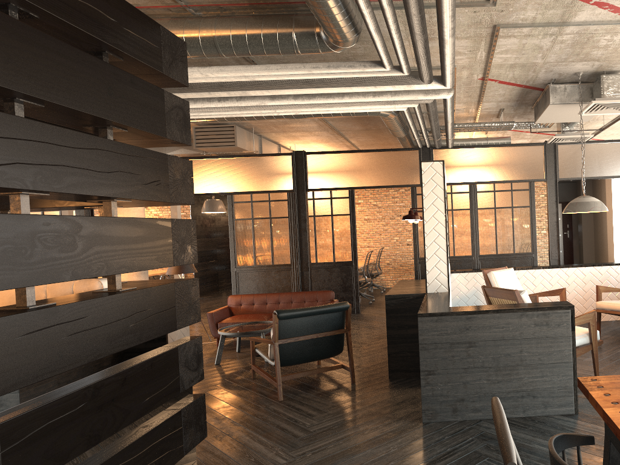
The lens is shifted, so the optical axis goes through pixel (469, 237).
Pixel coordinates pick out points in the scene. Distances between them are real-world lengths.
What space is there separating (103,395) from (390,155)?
19.3 ft

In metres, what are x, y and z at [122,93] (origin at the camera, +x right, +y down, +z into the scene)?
(-1.81, -0.75, 2.63)

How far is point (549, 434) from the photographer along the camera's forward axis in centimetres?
347

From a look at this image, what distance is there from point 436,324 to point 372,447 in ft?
3.08

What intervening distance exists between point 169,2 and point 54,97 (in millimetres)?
1687

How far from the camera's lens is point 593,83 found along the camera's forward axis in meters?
5.81

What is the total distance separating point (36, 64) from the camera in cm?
208

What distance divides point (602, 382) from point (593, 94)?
447 centimetres

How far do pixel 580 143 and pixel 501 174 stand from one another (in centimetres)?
134

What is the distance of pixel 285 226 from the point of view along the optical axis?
8.90m

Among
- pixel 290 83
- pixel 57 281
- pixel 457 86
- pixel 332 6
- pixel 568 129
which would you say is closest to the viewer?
pixel 57 281

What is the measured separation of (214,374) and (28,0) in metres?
4.22

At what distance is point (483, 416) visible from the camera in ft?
12.4

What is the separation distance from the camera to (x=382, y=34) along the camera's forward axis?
422 cm

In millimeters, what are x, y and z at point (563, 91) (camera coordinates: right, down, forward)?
(1101, -1731, 5953)

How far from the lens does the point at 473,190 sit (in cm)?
898

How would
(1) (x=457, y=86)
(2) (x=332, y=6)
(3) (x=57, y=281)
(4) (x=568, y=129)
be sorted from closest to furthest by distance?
(3) (x=57, y=281) < (2) (x=332, y=6) < (1) (x=457, y=86) < (4) (x=568, y=129)

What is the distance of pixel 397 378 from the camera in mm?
4939

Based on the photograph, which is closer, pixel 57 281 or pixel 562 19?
pixel 57 281

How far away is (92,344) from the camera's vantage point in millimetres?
2332

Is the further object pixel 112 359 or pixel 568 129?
pixel 568 129

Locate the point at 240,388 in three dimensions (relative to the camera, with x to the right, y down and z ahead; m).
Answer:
(-2.20, 1.45, 4.85)

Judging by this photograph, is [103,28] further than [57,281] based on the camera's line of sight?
Yes
